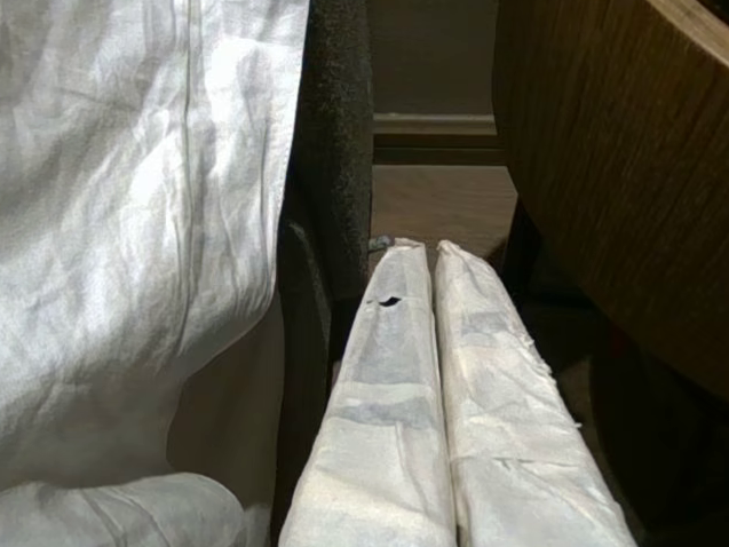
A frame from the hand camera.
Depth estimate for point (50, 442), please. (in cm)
18.0 cm
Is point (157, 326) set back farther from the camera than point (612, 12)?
no
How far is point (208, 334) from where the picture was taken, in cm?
21.5 cm
